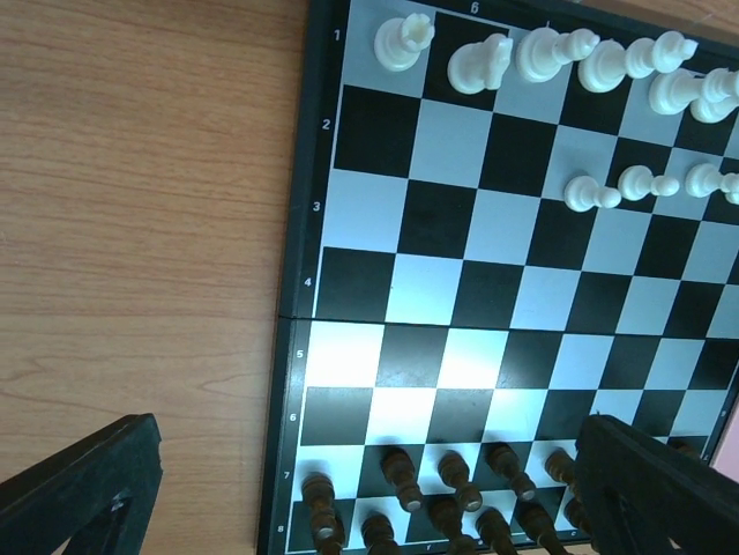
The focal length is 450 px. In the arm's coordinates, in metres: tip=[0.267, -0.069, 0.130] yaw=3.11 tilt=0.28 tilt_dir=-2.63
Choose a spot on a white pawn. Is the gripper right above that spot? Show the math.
White pawn: at (583, 193)
Where the gripper would land: (309, 294)
Error right in the image ~ 0.121 m
Error up in the image ~ 0.041 m
Image right, in the arm's axes = (cos(yaw), sin(yaw)) = (cos(3.11), sin(3.11)) = (-1.000, 0.032)
Image up, in the arm's axes = (-sin(yaw), cos(yaw)) = (-0.032, -1.000)
Move = error right * image right + error up * image up = 0.121 * (-1.000, 0.032) + 0.041 * (-0.032, -1.000) = (-0.122, -0.037) m
Target = tip + move = (0.267, -0.069) + (-0.122, -0.037) = (0.145, -0.106) m
Distance to move = sqrt((-0.122)**2 + (-0.037)**2) = 0.127 m
Lined up (within 0.02 m)? 0.127 >= 0.02, so no
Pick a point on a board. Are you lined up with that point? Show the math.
Board: at (463, 312)
Where the gripper would land: (309, 294)
Error right in the image ~ 0.071 m
Error up in the image ~ -0.014 m
Image right, in the arm's axes = (cos(yaw), sin(yaw)) = (cos(3.11), sin(3.11)) = (-1.000, 0.032)
Image up, in the arm's axes = (-sin(yaw), cos(yaw)) = (-0.032, -1.000)
Move = error right * image right + error up * image up = 0.071 * (-1.000, 0.032) + (-0.014) * (-0.032, -1.000) = (-0.071, 0.016) m
Target = tip + move = (0.267, -0.069) + (-0.071, 0.016) = (0.196, -0.053) m
Distance to move = sqrt((-0.071)**2 + 0.016**2) = 0.073 m
Lined up (within 0.02 m)? 0.073 >= 0.02, so no
